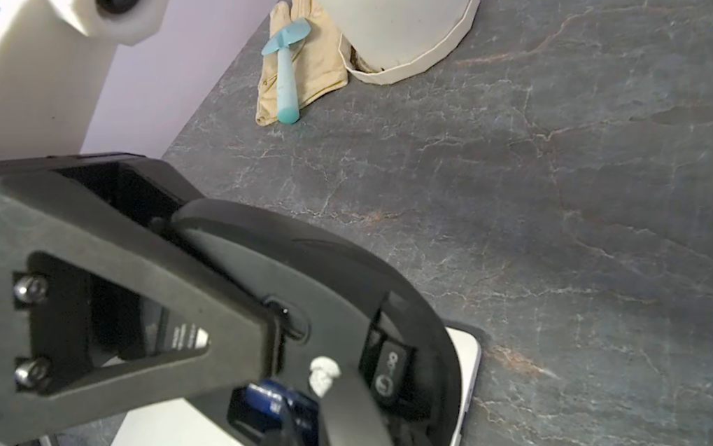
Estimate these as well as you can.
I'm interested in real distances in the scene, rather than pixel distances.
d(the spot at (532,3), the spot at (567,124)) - 5.8 inches
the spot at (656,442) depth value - 9.9 inches
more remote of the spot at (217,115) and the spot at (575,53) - The spot at (217,115)
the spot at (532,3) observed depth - 17.4 inches
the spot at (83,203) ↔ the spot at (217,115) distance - 22.0 inches
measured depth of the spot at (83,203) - 4.5 inches
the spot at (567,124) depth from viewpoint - 14.3 inches
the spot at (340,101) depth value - 20.3 inches
